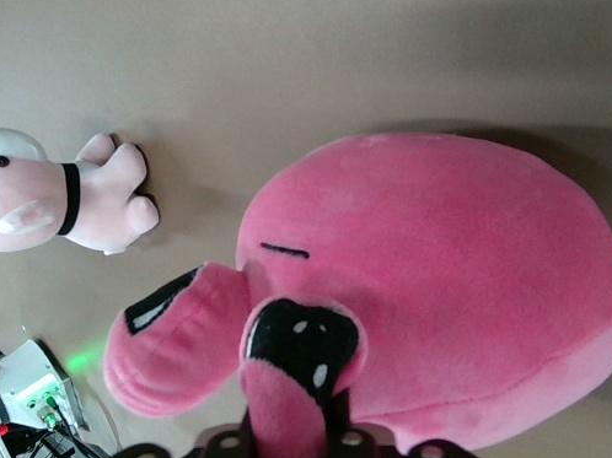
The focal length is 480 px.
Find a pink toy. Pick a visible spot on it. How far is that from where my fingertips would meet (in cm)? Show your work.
Where the fingertips would meet: pixel (302, 402), depth ≈ 16.4 cm
Pink toy: pixel (435, 276), depth ≈ 16.6 cm
Forward = object depth − fingertip depth = 16.6 − 16.4 = 0.2 cm
Right of the fingertips ≈ 4.6 cm
Down from the fingertips ≈ -4.3 cm
Distance = √(forward² + right² + down²) = √(0.2² + 4.6² + (-4.3)²) = 6.3 cm
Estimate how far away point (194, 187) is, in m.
0.451
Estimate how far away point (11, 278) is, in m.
1.032
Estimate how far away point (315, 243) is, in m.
0.174
